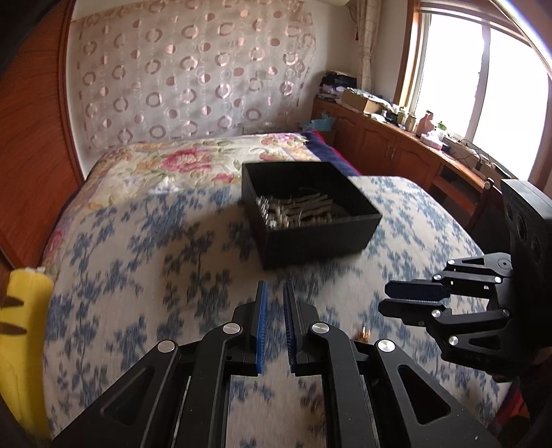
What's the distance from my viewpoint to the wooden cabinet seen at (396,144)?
Close to 122.9 cm.

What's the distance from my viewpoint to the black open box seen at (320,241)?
Close to 19.9 cm.

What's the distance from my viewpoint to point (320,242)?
Close to 20.0 cm.

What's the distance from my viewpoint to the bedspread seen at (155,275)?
Close to 18.7 cm.

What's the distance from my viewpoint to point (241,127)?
Close to 189.5 cm.

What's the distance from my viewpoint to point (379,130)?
Close to 133.0 cm.

